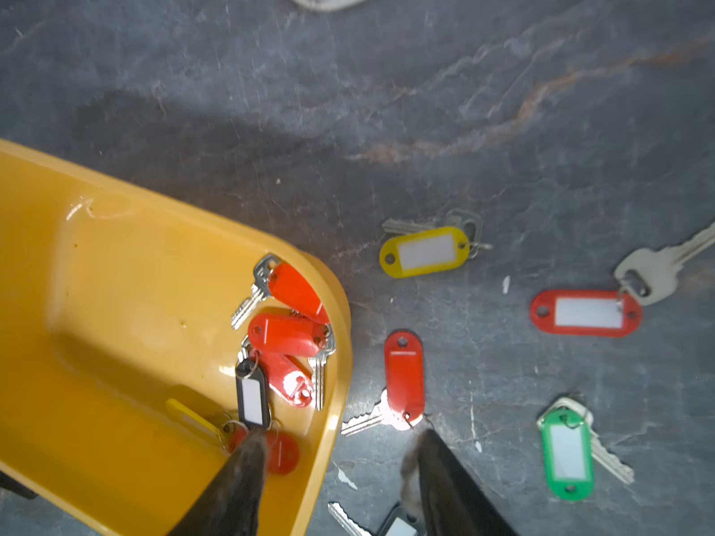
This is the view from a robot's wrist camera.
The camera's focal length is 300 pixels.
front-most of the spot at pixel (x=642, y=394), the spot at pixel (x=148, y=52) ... The spot at pixel (x=642, y=394)
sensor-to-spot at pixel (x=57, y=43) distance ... 20cm
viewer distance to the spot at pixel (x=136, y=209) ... 20cm
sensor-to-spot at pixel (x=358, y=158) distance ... 18cm
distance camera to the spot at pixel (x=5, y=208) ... 18cm
